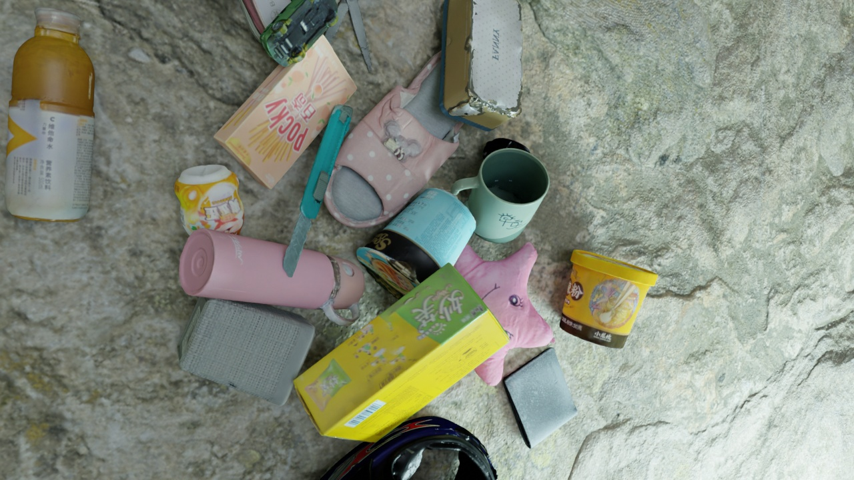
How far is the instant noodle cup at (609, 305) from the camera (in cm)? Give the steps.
Opposite edges: (570, 256), (654, 284)
Physical size across the line of sight ≈ 12.5 cm
Size in the image = √((654 − 570)² + (284 − 256)²) = 89 px
Focal length ≈ 610 px
Distance = focal length × physical size ÷ size in the image = 610 × 12.5 ÷ 89 = 85.7 cm
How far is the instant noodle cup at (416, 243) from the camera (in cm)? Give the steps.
Opposite edges: (377, 282), (465, 205)
Physical size across the line of sight ≈ 14.0 cm
Size in the image = √((465 − 377)² + (282 − 205)²) = 117 px
Distance = focal length × physical size ÷ size in the image = 610 × 14.0 ÷ 117 = 73.0 cm
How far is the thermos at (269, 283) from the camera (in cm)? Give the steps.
Opposite edges: (179, 258), (362, 294)
Physical size across the line of sight ≈ 19.6 cm
Size in the image = √((362 − 179)² + (294 − 258)²) = 187 px
Distance = focal length × physical size ÷ size in the image = 610 × 19.6 ÷ 187 = 63.9 cm
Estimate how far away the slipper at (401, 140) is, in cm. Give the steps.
Opposite edges: (439, 84), (323, 200)
Physical size across the line of sight ≈ 19.7 cm
Size in the image = √((439 − 323)² + (200 − 84)²) = 164 px
Distance = focal length × physical size ÷ size in the image = 610 × 19.7 ÷ 164 = 73.3 cm
